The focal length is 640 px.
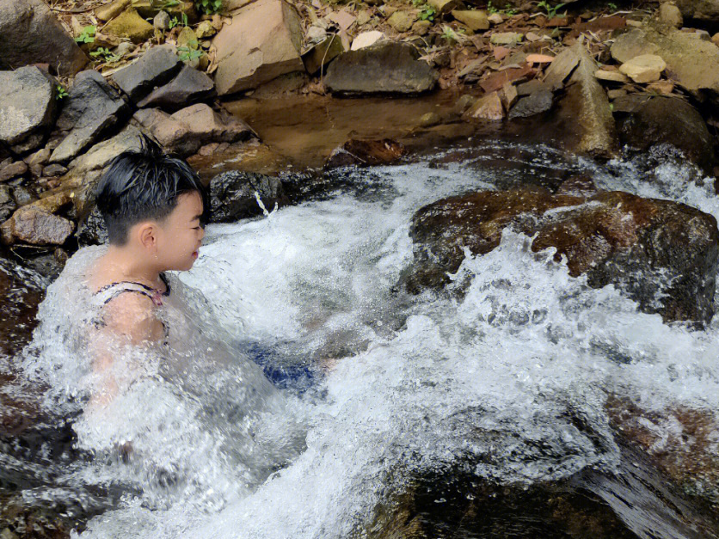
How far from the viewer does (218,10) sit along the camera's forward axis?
27.4 ft

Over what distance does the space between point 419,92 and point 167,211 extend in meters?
5.32

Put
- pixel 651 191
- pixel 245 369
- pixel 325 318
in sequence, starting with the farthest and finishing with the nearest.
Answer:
1. pixel 651 191
2. pixel 325 318
3. pixel 245 369

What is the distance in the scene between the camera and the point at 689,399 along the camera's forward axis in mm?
2904

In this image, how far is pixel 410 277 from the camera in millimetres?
4152

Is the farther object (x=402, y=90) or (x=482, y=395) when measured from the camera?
(x=402, y=90)

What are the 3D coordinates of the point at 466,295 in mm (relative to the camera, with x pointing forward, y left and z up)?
(3796, -637, -154)

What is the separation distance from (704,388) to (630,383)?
0.34m

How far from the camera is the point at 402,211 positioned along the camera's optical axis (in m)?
5.21

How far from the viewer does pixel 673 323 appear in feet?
11.4

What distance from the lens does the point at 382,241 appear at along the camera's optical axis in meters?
4.78

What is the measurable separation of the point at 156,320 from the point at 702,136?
4967 mm

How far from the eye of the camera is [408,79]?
7.40 m

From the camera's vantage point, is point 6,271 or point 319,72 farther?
point 319,72

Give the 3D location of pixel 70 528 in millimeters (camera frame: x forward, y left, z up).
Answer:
(2184, 1010, -906)

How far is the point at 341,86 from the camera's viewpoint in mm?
7611

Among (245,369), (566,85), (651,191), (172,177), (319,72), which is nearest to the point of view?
(172,177)

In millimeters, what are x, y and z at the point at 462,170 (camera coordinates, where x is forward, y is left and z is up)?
(5830, -935, 900)

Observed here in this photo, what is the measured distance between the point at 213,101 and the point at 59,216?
2.52m

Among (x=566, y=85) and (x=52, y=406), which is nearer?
(x=52, y=406)

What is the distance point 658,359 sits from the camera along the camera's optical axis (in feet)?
10.6

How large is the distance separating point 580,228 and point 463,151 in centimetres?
261

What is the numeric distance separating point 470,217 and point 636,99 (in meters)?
2.92
